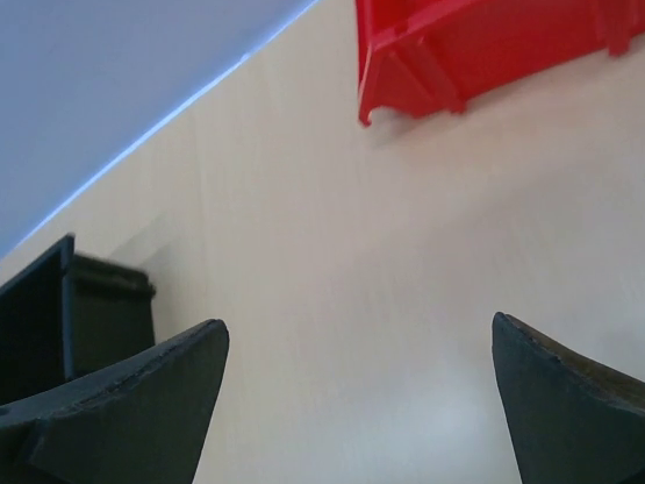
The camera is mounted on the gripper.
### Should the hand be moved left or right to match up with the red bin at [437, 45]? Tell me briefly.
Right, judging by the image.

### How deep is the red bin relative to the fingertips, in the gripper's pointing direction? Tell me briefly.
Around 6.1 in forward.

